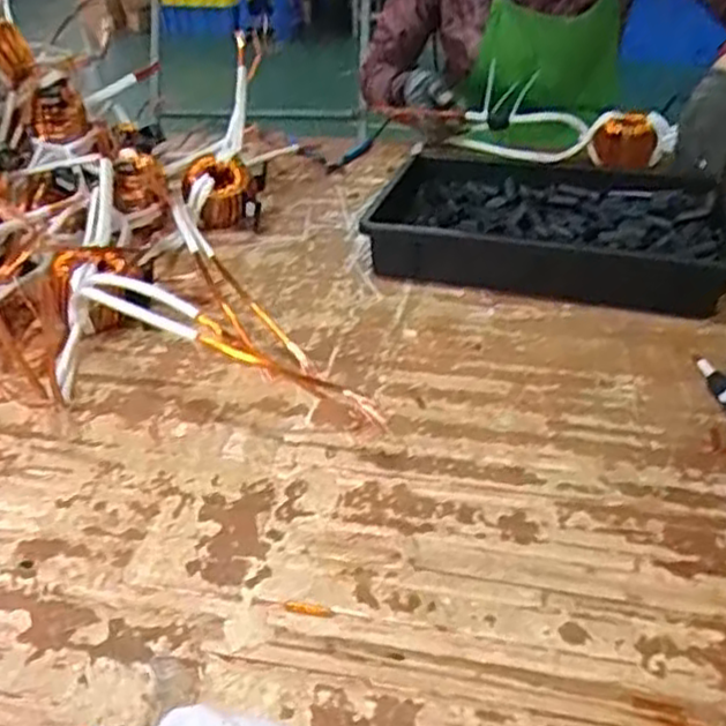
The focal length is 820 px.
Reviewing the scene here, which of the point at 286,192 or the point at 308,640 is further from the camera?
the point at 286,192

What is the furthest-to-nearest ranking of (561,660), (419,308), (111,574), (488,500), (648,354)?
(419,308) > (648,354) > (488,500) > (111,574) > (561,660)

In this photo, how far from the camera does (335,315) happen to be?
84.9cm

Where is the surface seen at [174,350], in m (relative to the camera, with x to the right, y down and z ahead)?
(-0.181, -0.012, 0.783)

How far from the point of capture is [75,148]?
967 millimetres

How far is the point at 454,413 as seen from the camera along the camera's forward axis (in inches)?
27.70

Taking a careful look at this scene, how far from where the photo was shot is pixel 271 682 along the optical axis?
0.467 m

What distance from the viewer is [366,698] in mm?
458

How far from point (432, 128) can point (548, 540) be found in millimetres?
809

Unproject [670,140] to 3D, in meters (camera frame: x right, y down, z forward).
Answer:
(0.417, -0.302, 1.171)

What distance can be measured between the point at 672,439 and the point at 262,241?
54.7 cm

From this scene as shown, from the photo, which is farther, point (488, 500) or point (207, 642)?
point (488, 500)

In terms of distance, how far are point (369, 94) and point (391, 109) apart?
0.604ft

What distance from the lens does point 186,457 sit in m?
0.644

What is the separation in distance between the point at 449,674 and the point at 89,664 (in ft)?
0.703

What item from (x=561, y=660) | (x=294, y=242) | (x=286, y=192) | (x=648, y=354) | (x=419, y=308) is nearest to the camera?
(x=561, y=660)

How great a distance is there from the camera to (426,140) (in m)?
1.257

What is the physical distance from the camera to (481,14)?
1.403 m

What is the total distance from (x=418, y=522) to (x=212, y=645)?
174 millimetres

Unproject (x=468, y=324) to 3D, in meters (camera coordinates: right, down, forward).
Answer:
(0.104, -0.037, 0.835)

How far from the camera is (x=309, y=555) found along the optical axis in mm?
558

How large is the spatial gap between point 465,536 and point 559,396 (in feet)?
0.650

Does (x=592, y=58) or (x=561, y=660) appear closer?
(x=561, y=660)
